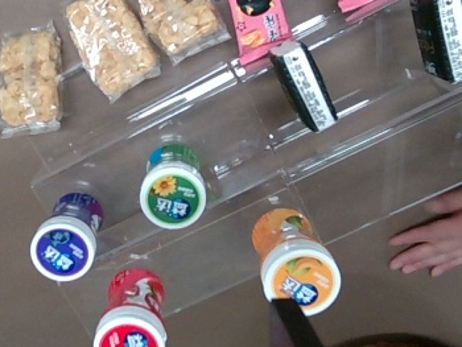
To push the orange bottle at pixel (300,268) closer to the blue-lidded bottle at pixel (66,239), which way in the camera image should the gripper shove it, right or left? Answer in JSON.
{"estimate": "left"}

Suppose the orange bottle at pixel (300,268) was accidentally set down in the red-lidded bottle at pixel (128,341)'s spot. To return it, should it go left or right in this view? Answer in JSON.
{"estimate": "right"}

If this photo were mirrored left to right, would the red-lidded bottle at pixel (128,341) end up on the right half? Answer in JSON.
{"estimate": "yes"}

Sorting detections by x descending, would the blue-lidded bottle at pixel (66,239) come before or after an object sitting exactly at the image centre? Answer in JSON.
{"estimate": "after"}

